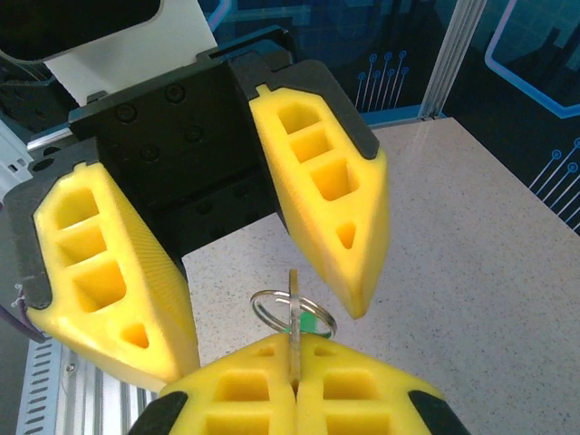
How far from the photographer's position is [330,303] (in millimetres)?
515

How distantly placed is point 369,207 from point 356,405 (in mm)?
44

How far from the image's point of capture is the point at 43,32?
8.9 cm

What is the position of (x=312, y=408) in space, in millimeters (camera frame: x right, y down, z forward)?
(3, 31, 58)

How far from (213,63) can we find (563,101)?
0.719 metres

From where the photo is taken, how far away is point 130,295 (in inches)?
3.10

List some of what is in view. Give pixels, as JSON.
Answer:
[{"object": "flat silver key", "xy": [293, 304]}, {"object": "wire keyring", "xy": [264, 306]}, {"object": "green tag", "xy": [314, 320]}]

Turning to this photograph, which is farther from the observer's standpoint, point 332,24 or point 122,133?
point 332,24

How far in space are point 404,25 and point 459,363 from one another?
650 millimetres

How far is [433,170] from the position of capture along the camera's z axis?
2.366 feet

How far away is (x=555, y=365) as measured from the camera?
469 mm

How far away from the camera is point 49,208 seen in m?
0.091

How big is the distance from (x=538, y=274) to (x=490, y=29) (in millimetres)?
499

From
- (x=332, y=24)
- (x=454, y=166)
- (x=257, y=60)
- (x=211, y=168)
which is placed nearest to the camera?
(x=257, y=60)

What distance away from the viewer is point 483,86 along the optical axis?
758 millimetres

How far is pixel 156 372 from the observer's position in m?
0.071

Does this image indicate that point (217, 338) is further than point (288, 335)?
Yes

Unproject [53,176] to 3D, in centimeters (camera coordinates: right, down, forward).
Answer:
(-6.6, -1.2, 9.8)
